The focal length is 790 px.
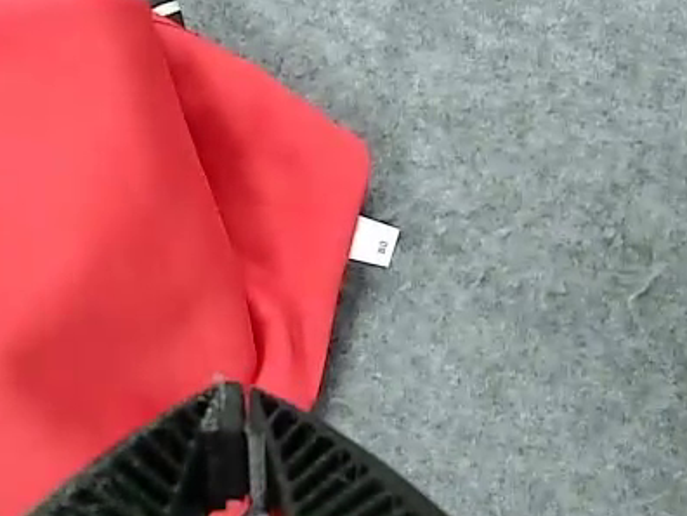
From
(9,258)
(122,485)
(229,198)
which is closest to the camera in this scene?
(122,485)

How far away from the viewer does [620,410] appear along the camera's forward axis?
305 mm

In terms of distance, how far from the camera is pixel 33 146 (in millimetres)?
211

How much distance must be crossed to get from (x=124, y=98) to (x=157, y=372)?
0.275ft

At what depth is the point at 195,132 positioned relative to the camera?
251 millimetres

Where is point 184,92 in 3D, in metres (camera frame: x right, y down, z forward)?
(-0.050, -0.052, 0.246)

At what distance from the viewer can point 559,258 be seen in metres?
0.307

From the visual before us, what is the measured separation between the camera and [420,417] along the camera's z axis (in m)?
0.300

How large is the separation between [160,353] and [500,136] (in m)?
0.155

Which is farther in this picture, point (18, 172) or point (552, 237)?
point (552, 237)

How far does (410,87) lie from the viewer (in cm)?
30.8

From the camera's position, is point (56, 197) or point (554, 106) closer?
point (56, 197)

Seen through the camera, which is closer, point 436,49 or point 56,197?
point 56,197

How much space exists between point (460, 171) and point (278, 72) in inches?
3.13

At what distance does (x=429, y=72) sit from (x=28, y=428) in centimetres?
19.4

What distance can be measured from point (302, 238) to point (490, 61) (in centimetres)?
10.6

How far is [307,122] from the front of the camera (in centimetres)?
26.3

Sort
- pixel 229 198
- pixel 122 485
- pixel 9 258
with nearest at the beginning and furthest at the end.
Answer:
pixel 122 485
pixel 9 258
pixel 229 198

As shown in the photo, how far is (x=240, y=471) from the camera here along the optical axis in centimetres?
12.2

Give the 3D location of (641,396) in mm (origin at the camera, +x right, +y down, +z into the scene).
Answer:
(110, 52, 305)

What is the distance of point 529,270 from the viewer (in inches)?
12.05

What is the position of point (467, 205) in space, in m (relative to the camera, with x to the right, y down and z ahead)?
(0.047, -0.020, 0.306)
